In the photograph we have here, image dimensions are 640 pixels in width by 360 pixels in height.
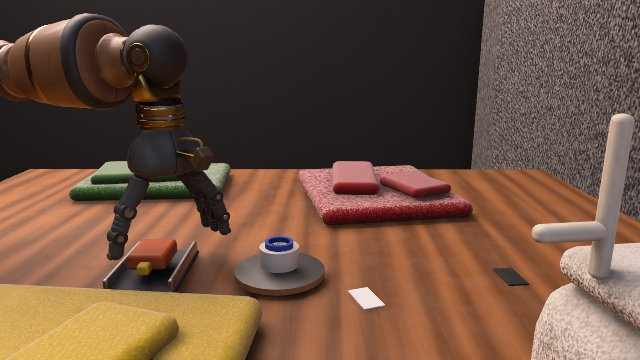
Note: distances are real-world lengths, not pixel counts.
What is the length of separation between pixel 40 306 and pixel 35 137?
2.251 m

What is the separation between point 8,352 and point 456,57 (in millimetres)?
2259

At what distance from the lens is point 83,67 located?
1.985 feet

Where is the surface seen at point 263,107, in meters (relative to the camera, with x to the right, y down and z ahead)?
(-0.274, -0.351, 2.425)

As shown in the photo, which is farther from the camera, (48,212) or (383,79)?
(383,79)

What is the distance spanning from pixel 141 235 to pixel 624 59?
1069 mm

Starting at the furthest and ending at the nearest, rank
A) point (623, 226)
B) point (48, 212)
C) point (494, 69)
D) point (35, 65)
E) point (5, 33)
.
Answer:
1. point (5, 33)
2. point (494, 69)
3. point (48, 212)
4. point (623, 226)
5. point (35, 65)

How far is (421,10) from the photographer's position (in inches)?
91.17

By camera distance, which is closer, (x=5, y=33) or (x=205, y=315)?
(x=205, y=315)

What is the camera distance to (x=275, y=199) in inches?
40.01

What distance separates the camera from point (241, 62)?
7.776ft

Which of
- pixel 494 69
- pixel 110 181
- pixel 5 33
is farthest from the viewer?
pixel 5 33

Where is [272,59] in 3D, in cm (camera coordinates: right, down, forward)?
(-22.5, -57.0, 236.8)

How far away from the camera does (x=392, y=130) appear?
245.8 centimetres

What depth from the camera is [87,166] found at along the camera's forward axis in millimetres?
2494

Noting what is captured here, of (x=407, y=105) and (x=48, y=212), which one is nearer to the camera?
(x=48, y=212)

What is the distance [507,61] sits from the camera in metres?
1.784

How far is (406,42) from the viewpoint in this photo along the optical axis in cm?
235.2

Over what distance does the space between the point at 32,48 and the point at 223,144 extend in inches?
73.03

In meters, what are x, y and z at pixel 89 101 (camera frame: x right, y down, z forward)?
(-0.288, -0.098, 0.625)

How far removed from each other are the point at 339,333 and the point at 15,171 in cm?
250.0

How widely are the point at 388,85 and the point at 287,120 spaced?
20.29 inches

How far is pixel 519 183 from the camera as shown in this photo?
3.746ft
